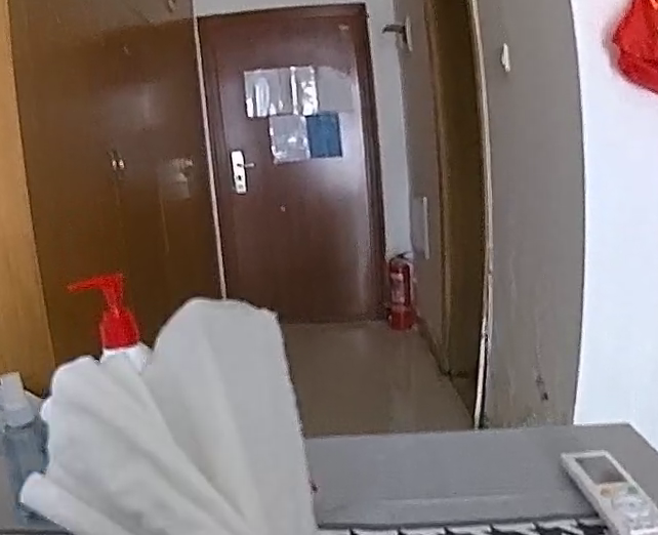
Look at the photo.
Q: Compute the depth difference, point (536, 386) minus the folded white cloth seen at (207, 466). Give it in meters. Leave out the unit.
A: 1.53
Q: What is the distance between the camera and point (581, 498) in meters? Leave out the unit.
A: 0.47
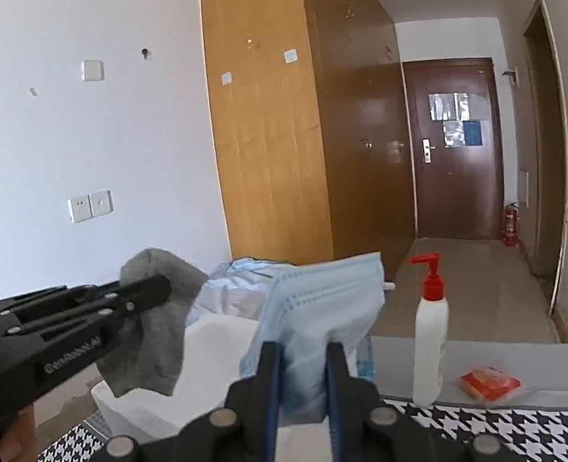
Q: What is the distance between the camera and the small orange packet seen at (489, 382) in meters? Leave out the unit.
A: 0.35
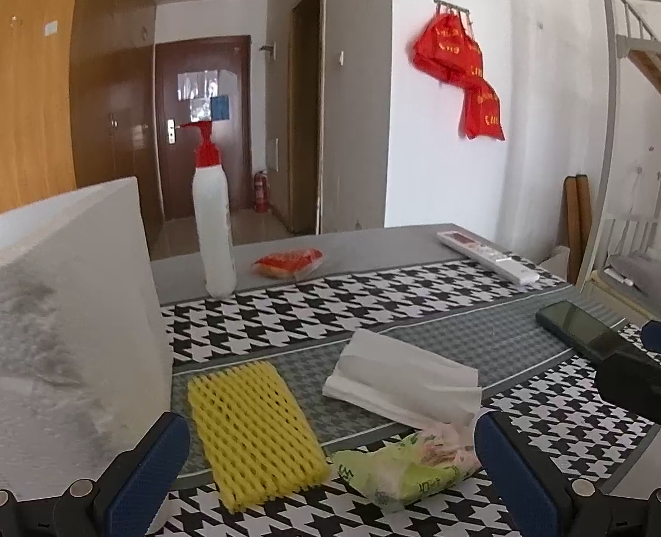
Q: What is the distance between the camera and the white remote seen at (488, 257) in meters? Leave out the unit.
A: 0.47
